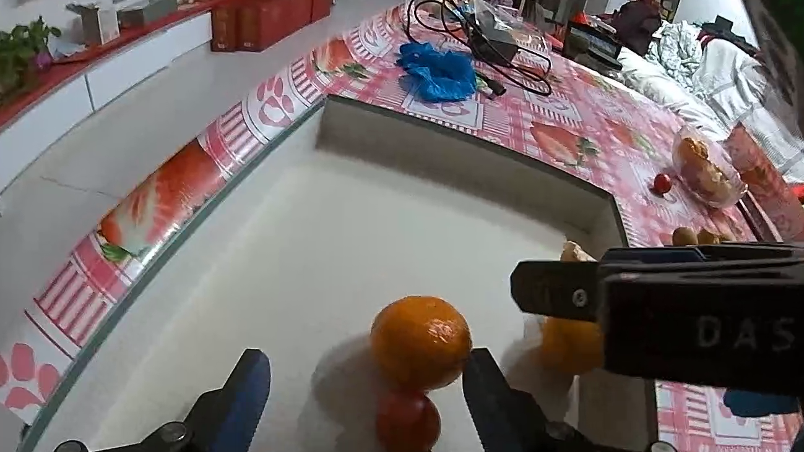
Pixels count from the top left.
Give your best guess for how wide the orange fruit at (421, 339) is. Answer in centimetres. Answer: 3.4
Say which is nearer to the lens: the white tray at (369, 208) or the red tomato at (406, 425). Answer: red tomato
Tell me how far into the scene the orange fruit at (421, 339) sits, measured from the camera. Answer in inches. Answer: 4.7
